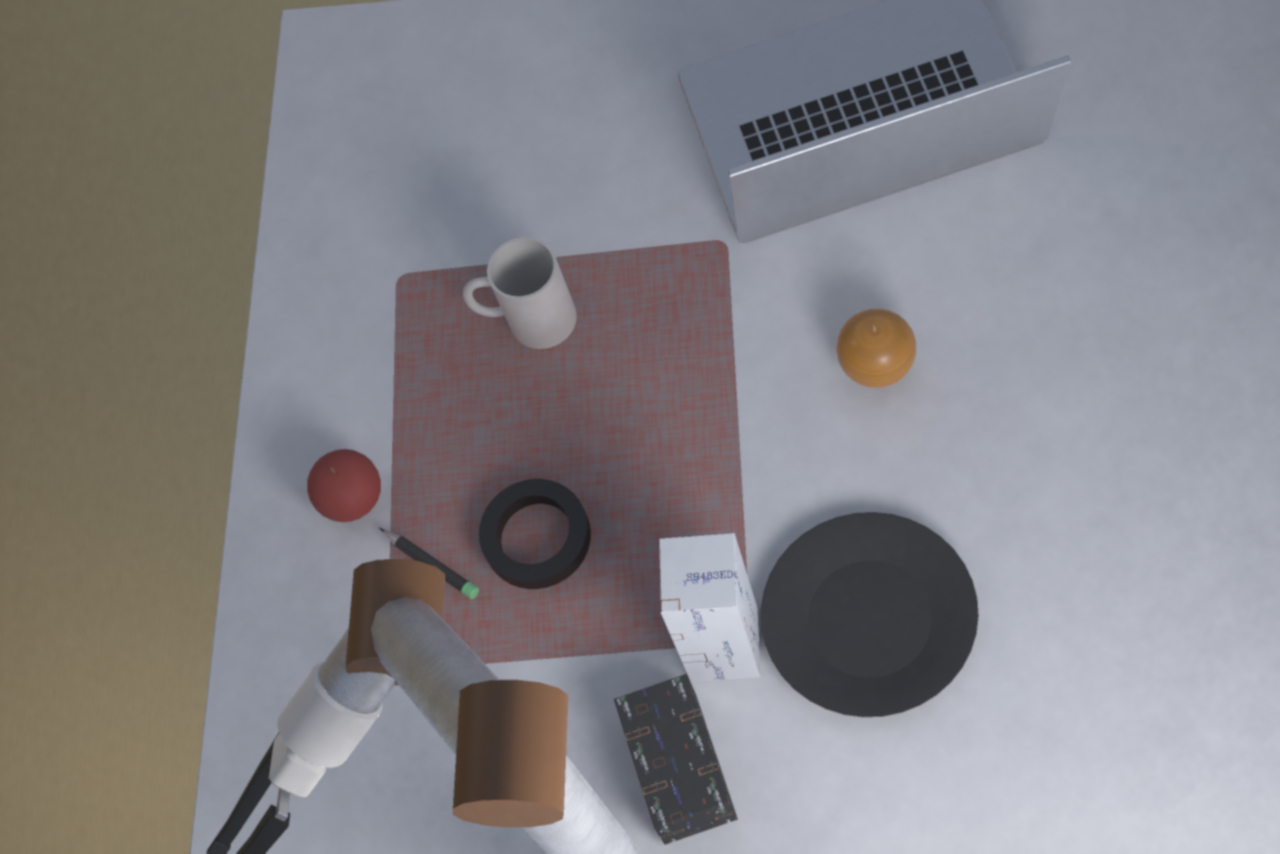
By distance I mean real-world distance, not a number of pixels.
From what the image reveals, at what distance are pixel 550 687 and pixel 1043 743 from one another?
793mm

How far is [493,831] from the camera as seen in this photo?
198.4cm

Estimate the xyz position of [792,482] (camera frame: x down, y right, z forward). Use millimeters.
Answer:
(57, 157, 2089)

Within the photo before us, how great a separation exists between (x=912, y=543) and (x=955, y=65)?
57.1 centimetres

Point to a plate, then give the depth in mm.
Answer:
(869, 614), 2013 mm

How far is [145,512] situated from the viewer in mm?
3173

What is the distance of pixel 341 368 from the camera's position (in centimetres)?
223.0

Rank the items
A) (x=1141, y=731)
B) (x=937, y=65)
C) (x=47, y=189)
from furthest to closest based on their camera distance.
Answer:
(x=47, y=189) > (x=937, y=65) > (x=1141, y=731)

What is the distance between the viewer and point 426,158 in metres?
2.329

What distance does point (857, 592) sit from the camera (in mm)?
2024

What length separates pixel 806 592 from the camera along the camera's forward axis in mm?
2030

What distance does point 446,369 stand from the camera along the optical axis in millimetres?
2208

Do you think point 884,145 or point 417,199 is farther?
point 417,199

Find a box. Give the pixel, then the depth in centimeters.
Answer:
(709,607), 182.6 centimeters

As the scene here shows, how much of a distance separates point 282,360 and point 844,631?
0.700 meters

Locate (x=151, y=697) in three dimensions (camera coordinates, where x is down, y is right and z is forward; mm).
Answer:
(405, -731, 3040)

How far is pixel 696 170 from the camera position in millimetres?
2266

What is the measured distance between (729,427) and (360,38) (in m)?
0.693

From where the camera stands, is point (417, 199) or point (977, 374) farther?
point (417, 199)
